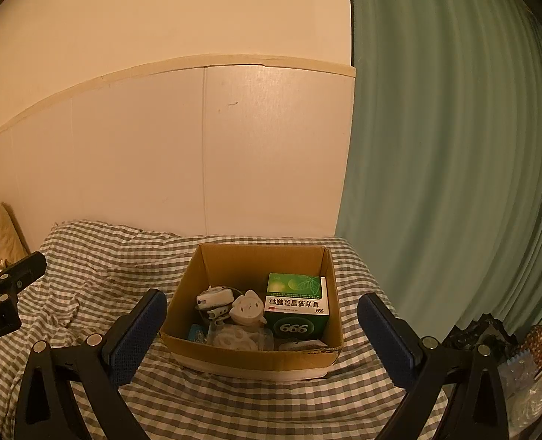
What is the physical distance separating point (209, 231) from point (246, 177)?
0.167 metres

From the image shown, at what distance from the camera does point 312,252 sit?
370 millimetres

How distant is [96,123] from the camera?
428 mm

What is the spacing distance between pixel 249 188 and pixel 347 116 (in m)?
0.267

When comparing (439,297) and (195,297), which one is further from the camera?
(439,297)

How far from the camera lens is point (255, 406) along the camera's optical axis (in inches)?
8.40

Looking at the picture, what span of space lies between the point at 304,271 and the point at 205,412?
0.271m

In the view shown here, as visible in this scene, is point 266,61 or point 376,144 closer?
point 266,61

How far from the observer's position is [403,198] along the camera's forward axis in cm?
51.7

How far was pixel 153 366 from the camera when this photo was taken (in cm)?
24.2

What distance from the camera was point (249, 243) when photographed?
53.2cm

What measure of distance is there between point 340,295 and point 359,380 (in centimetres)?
18.0

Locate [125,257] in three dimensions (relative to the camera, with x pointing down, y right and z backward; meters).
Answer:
(0.089, -0.348, -0.469)

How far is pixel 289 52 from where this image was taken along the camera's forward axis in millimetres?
380

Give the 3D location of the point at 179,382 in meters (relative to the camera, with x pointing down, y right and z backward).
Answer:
(0.212, -0.119, -0.229)

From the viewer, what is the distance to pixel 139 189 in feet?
1.675

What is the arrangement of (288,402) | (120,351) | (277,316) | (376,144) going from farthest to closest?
(376,144)
(277,316)
(288,402)
(120,351)

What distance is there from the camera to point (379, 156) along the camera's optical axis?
49.1cm

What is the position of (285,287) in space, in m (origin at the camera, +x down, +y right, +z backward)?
(0.099, 0.022, -0.325)

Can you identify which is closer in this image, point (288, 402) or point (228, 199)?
point (288, 402)

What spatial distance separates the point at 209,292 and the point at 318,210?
31.3 centimetres

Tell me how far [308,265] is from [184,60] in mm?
488

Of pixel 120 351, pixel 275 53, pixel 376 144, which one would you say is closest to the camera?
pixel 120 351
